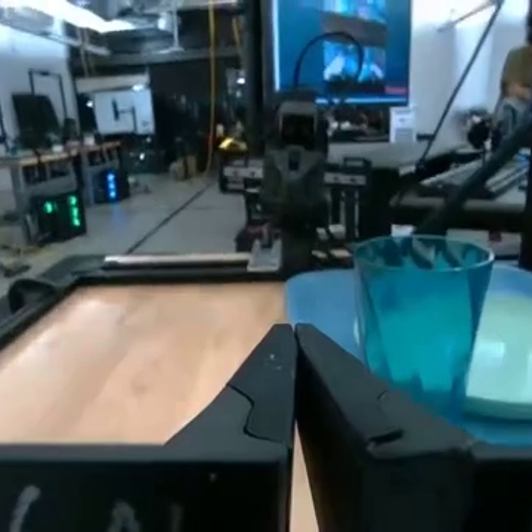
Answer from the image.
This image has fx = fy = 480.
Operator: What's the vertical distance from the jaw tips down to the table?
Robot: I'd estimate 20.7 centimetres.
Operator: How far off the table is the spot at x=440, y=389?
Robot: Its height is 7.7 centimetres.
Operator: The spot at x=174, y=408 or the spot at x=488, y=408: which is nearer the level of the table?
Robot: The spot at x=174, y=408 is lower.
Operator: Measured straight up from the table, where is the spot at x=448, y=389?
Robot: It's 7.6 centimetres up.
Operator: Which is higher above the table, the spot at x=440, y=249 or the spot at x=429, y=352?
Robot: It's the spot at x=440, y=249.
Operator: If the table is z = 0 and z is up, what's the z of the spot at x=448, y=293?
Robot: Its height is 15.0 centimetres.
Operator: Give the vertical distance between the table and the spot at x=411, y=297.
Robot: It's 14.6 centimetres up.
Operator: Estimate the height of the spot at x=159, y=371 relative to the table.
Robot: Its height is 0.0 centimetres.
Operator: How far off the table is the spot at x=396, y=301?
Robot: It's 14.3 centimetres up.
